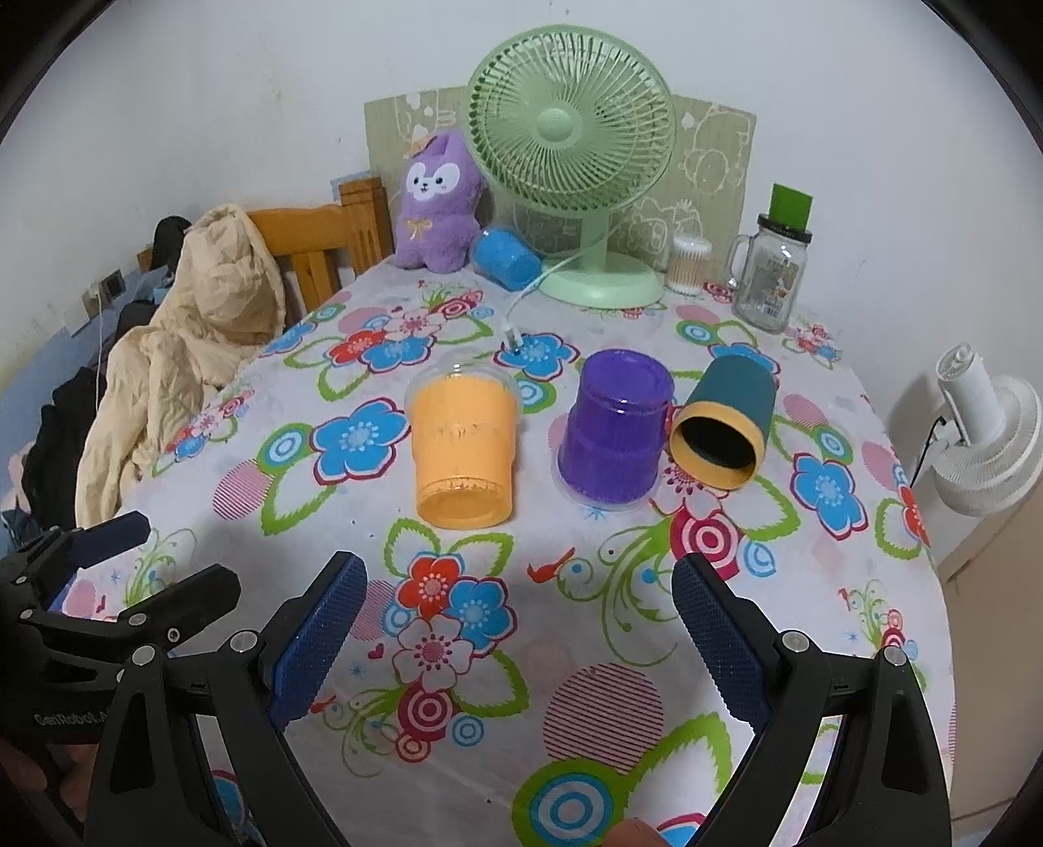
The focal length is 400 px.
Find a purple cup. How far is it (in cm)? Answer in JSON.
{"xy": [613, 442], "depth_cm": 21.7}
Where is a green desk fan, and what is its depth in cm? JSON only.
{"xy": [570, 116], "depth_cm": 26.8}
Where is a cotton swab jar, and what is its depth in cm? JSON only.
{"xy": [690, 251], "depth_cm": 44.6}
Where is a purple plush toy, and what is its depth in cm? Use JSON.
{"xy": [443, 184], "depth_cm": 46.3}
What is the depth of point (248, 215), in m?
0.584
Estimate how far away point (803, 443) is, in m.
0.283
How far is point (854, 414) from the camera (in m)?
0.312
